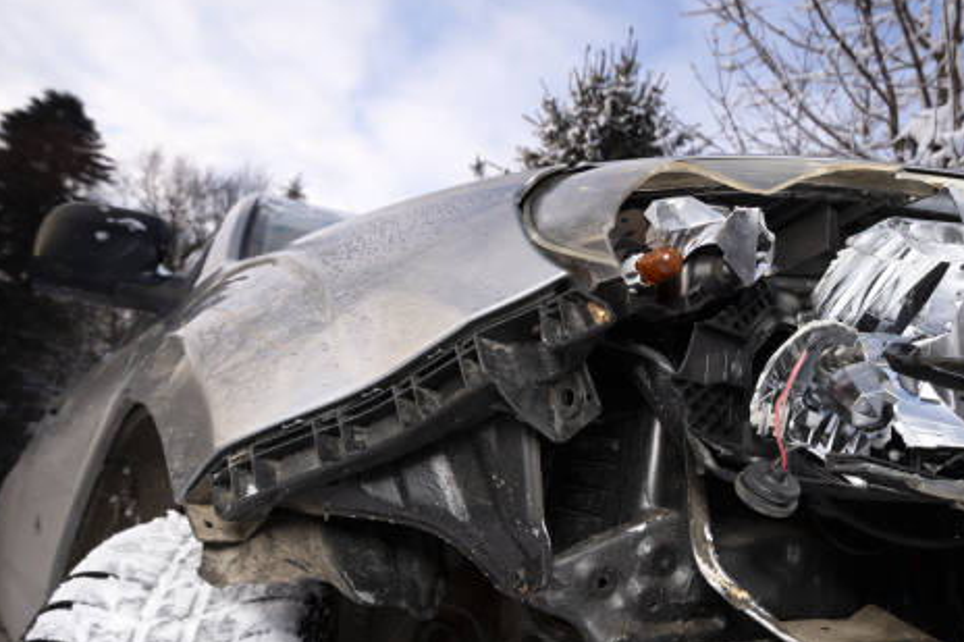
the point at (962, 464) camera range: 74cm
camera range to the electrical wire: 79cm
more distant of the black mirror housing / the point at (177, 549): the black mirror housing
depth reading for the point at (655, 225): 78cm
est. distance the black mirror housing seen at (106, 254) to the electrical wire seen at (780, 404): 116cm
